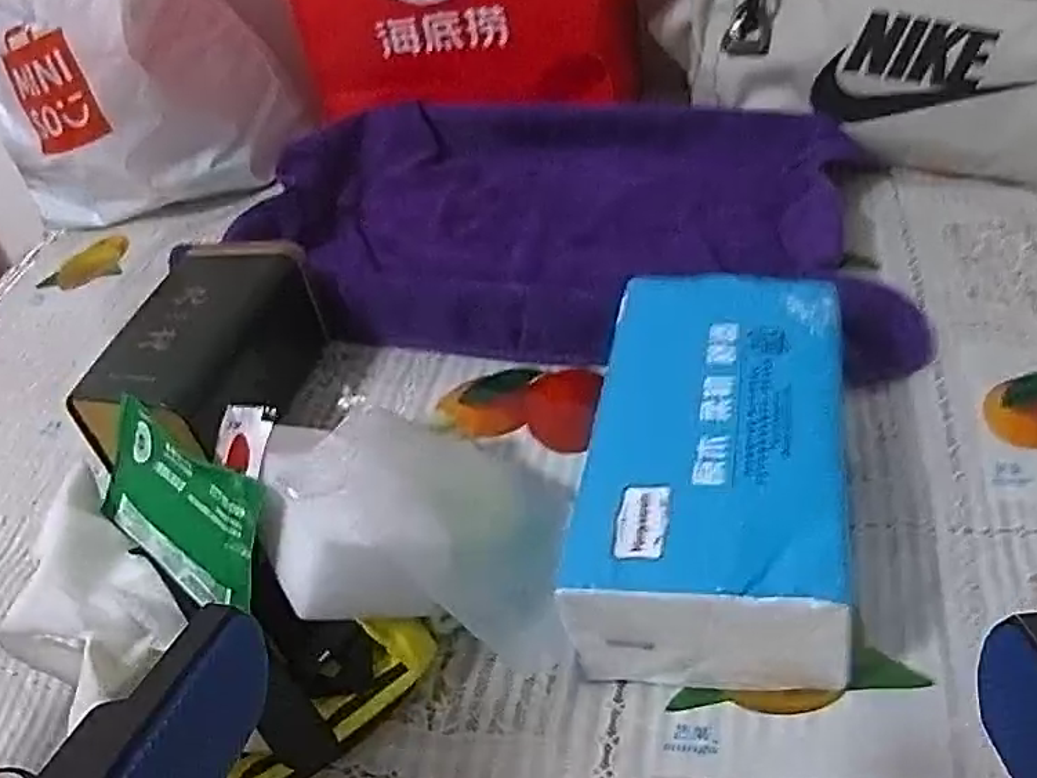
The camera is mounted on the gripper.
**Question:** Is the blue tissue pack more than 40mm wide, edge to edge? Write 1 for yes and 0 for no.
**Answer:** 1

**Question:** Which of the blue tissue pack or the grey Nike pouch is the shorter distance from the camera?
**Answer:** The blue tissue pack.

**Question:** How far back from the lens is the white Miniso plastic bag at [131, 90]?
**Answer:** 489mm.

